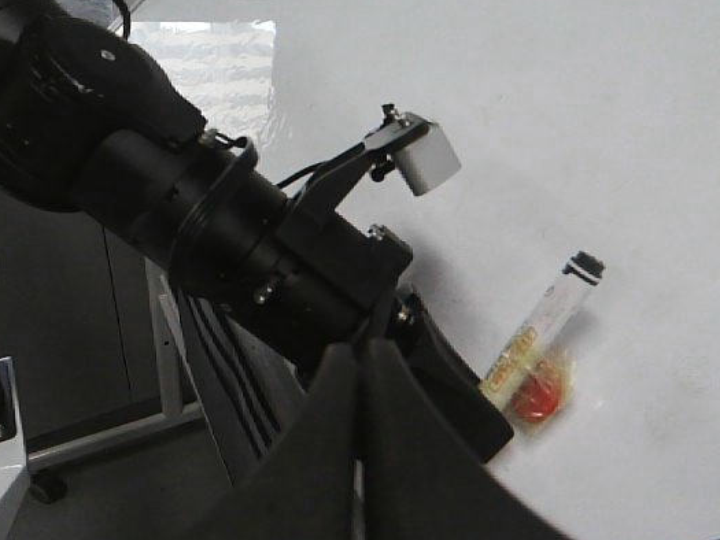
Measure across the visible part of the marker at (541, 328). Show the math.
Real size ≈ 1.6 cm
Opposite edges: (527, 318), (553, 337)
Apparent size = √((553 - 527)² + (337 - 318)²) = 32 px
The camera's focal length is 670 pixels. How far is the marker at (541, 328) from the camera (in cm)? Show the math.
Depth = focal length × real size / apparent size = 670 × 1.6 / 32 = 33.5 cm
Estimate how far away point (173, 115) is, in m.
0.25
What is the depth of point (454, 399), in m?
0.29
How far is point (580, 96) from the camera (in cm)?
37.8
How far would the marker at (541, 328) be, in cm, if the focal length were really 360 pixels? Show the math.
Depth = focal length × real size / apparent size = 360 × 1.6 / 32 = 18.0 cm
